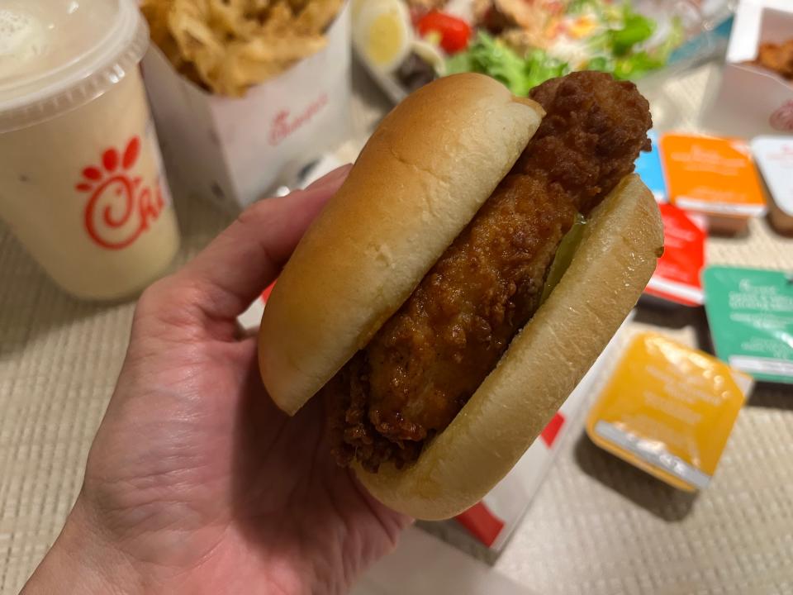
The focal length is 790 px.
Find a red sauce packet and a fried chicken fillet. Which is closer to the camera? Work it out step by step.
Red sauce packet: at (679, 259), depth ≈ 33.4 cm
Fried chicken fillet: at (488, 273), depth ≈ 21.1 cm
Compare the depths: 21.1 < 33.4
Closer: fried chicken fillet
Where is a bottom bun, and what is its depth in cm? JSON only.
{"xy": [534, 365], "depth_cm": 20.2}
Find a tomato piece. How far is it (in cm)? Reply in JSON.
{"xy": [446, 30], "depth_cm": 41.6}
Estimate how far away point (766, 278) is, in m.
0.33
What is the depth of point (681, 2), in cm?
43.4
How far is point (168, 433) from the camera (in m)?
0.24
